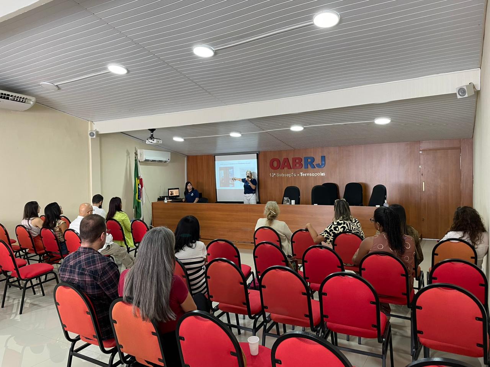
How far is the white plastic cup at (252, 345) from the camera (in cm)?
179.8
